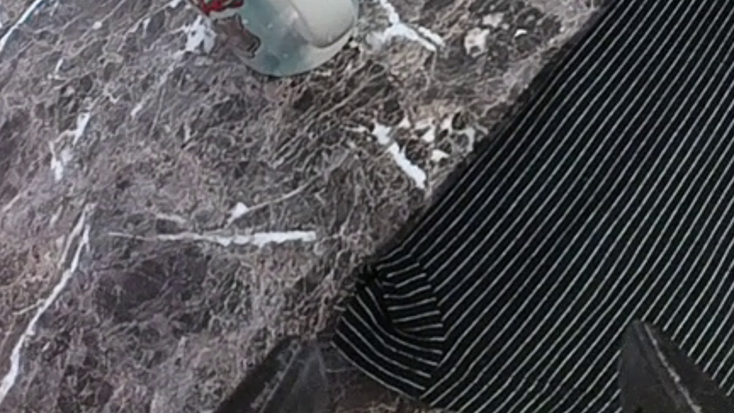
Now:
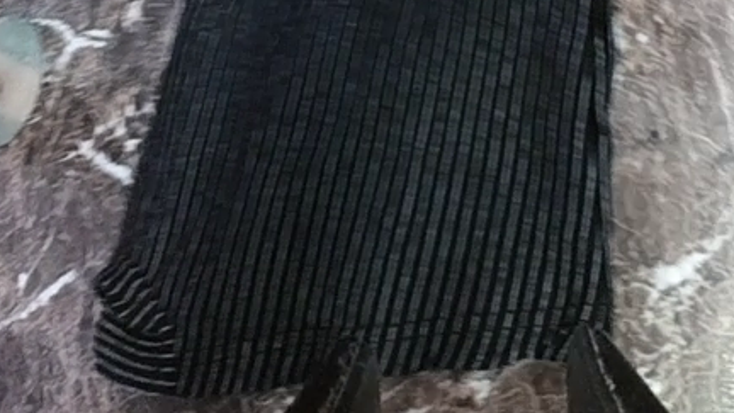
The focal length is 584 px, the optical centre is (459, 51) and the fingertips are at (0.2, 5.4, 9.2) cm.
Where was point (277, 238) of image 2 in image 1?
[572, 305]
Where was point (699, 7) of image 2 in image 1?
out of view
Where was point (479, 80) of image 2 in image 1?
out of view
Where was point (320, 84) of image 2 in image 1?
[650, 198]
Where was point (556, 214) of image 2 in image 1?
out of view
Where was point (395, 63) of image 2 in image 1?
[710, 210]
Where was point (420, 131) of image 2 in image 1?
[709, 271]
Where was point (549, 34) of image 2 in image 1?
out of view
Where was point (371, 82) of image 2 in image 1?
[688, 216]
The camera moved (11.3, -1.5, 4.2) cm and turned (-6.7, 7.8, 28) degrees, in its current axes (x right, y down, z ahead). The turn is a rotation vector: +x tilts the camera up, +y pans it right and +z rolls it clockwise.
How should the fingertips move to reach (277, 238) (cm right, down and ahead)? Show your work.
Match in image 1: (572, 305)
Lens distortion: too large to triangulate
Depth ≈ 18.5 cm
Right of the camera ≈ -6.2 cm
Down from the camera ≈ 6.3 cm
From the fingertips = (right, down, depth) - fingertips = (-6.2, 6.3, 18.5) - (0.2, 5.4, 9.2) = (-6.4, 0.9, 9.3) cm
If I closed now, would that point be between the fingertips? no
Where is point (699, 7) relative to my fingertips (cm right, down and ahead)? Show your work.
Match in image 1: out of view, so can't triangulate
Depth ≈ 19.7 cm
Right of the camera ≈ 8.6 cm
Down from the camera ≈ -1.6 cm
From the fingertips = (right, down, depth) - fingertips = (8.6, -1.6, 19.7) - (0.2, 5.4, 9.2) = (8.4, -7.0, 10.5) cm
If I closed now, would that point be between the fingertips? no
